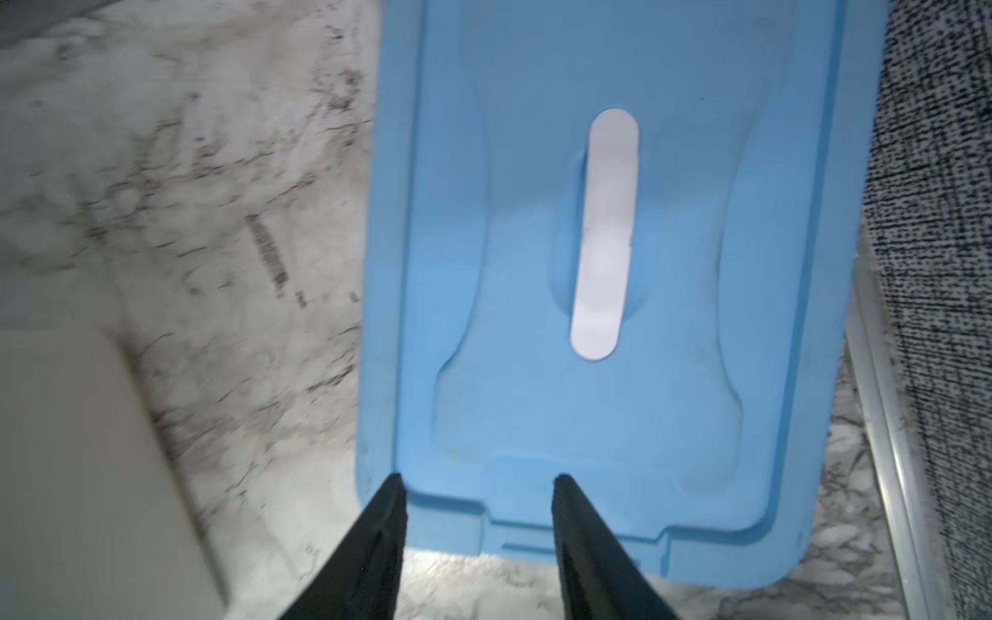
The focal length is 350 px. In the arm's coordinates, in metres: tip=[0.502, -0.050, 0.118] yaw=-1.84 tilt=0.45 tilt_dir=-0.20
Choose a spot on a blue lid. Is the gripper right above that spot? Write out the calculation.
Blue lid: at (536, 401)
Spot straight below the gripper: (483, 398)
Gap right in the image ≈ 0.027 m
Gap up in the image ≈ -0.002 m
Image right, in the arm's axes = (cos(yaw), sin(yaw)) = (cos(-1.84), sin(-1.84)) = (-0.266, -0.964)
Image up, in the arm's axes = (-sin(yaw), cos(yaw)) = (0.964, -0.266)
Move = gap right · image right + gap up · image up = 0.027 · (-0.266, -0.964) + (-0.002) · (0.964, -0.266) = (-0.009, -0.025) m
New position = tip + move = (0.502, -0.050) + (-0.009, -0.025) = (0.493, -0.075) m
Distance to move = √((-0.009)² + (-0.025)²) = 0.027 m
Lined up (within 0.02 m)? 0.027 ≥ 0.02, so no
